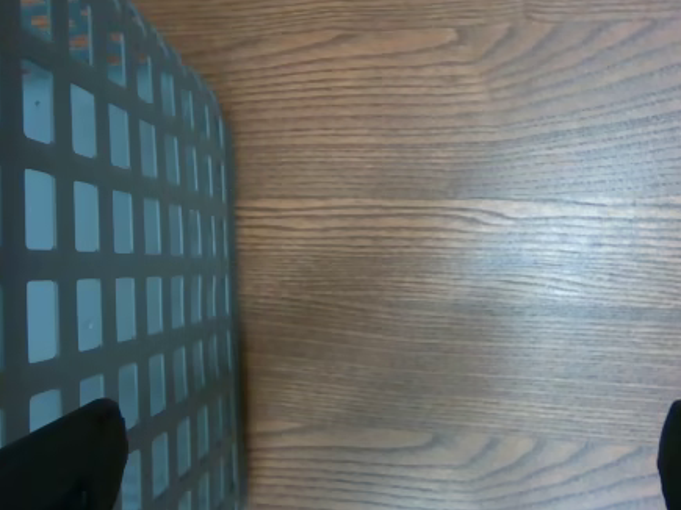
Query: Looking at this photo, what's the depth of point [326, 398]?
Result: Around 36.9 cm.
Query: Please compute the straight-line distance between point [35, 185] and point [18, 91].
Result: approx 2.9 cm
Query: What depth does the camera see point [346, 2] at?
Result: Maybe 37.1 cm.
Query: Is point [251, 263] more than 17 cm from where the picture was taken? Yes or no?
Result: yes
